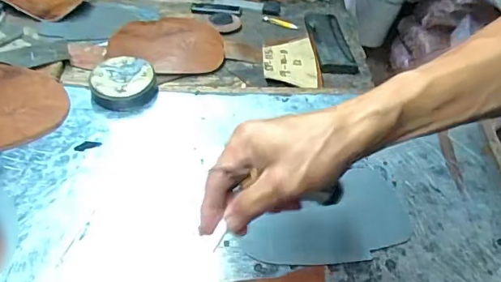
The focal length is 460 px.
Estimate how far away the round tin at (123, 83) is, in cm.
56.3
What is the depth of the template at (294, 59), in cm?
65.2
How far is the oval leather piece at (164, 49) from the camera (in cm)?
65.9
